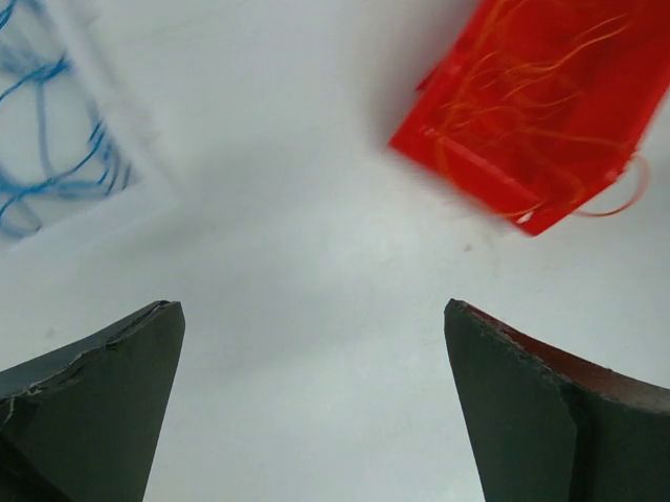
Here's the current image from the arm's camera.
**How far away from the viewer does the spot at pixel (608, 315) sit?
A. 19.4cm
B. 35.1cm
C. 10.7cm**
B. 35.1cm

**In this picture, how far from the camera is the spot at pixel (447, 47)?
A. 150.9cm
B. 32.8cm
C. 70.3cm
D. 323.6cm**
B. 32.8cm

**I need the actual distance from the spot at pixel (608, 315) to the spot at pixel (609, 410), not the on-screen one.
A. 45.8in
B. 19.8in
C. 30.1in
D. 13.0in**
D. 13.0in

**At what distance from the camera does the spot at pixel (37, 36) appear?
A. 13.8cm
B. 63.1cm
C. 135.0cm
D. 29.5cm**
D. 29.5cm

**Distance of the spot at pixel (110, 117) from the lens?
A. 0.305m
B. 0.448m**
A. 0.305m

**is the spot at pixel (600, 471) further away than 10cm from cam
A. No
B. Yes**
A. No

